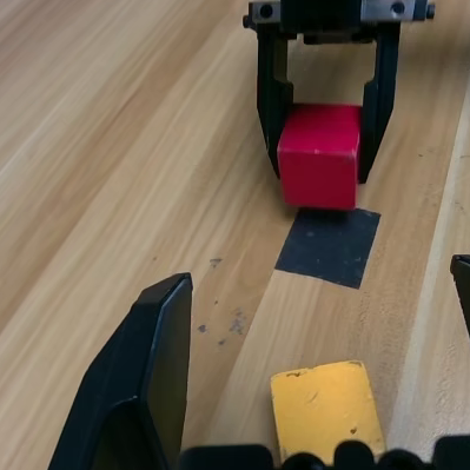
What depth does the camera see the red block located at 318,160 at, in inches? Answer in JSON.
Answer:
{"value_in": 9.4}
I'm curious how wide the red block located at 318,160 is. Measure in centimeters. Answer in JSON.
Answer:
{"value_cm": 4.3}
